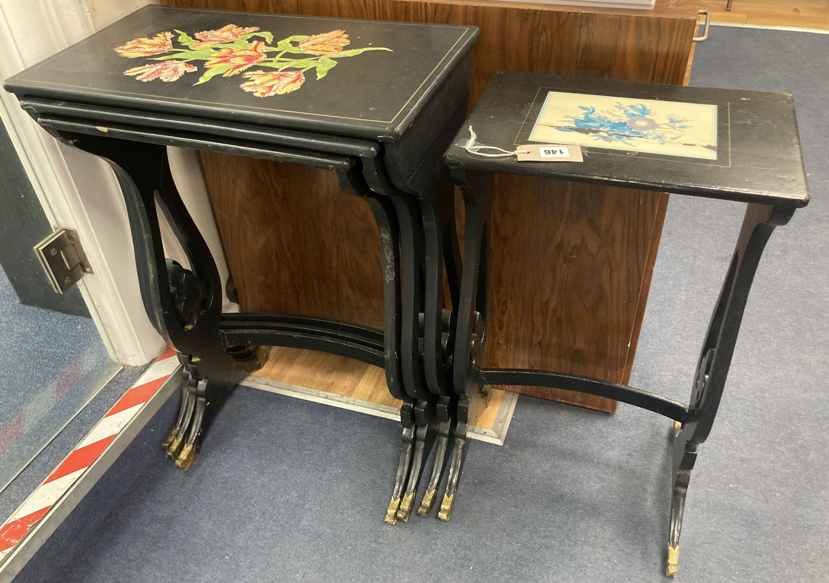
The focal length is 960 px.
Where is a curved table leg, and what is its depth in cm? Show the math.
Position in the image: (718, 360)
Edges: (665, 572), (761, 207)
Size in the image = sqrt((761 - 665)**2 + (572 - 207)**2) = 377 px
Physical size ~ 46.1 cm
Distance from the camera = focal length * physical size / size in the image = 960 * 46.1 / 377 = 117.4 cm
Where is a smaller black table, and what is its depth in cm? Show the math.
Position in the image: (630, 158)
Edges: (622, 84), (667, 573)
Size in the image = sqrt((667 - 622)**2 + (573 - 84)**2) = 491 px
Physical size ~ 54.2 cm
Distance from the camera = focal length * physical size / size in the image = 960 * 54.2 / 491 = 106.0 cm
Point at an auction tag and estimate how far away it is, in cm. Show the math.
Position in the image: (548, 153)
Edges: (516, 153), (580, 153)
Size in the image = 580 - 516 = 64 px
Physical size ~ 6.7 cm
Distance from the camera = focal length * physical size / size in the image = 960 * 6.7 / 64 = 100.5 cm
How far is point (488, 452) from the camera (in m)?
1.438
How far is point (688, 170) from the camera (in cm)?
97.3
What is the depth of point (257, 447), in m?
1.466
